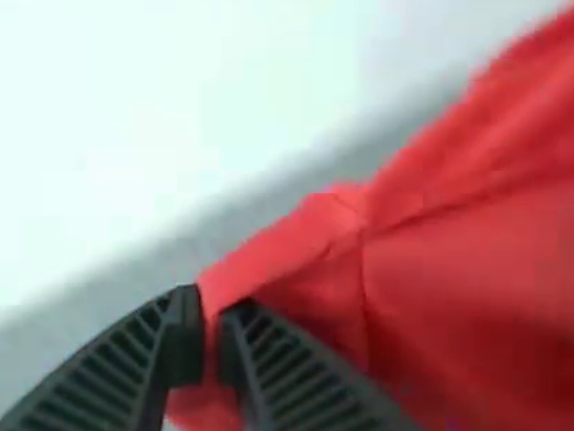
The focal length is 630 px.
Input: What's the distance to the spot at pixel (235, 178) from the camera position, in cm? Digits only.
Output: 52.0
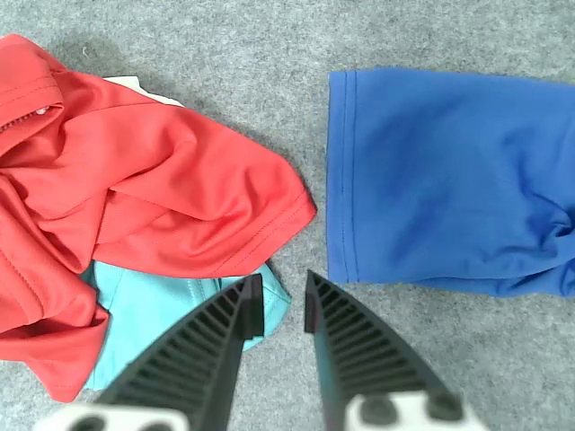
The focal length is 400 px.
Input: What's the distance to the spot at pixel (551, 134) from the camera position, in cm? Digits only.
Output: 26.8
